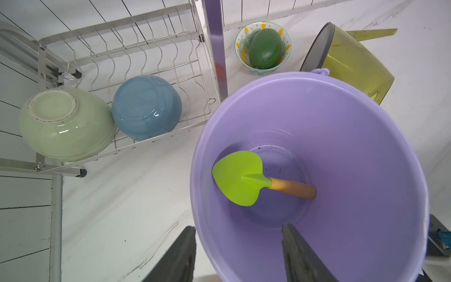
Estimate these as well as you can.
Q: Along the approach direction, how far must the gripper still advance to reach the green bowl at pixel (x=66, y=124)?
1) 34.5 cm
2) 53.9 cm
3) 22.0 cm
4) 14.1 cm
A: 4
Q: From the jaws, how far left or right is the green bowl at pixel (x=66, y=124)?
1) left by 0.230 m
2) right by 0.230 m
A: 1
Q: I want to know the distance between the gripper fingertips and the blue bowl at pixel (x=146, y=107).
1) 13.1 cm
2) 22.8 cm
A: 2
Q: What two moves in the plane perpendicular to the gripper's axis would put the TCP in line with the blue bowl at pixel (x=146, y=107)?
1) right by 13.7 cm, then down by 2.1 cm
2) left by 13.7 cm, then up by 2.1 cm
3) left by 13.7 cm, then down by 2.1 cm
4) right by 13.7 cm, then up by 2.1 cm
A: 2
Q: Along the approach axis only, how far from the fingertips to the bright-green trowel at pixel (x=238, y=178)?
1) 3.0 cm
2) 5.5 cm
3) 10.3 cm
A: 3
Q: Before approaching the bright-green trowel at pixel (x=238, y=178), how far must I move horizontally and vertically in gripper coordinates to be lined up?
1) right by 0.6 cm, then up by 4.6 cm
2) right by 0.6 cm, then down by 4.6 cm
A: 2
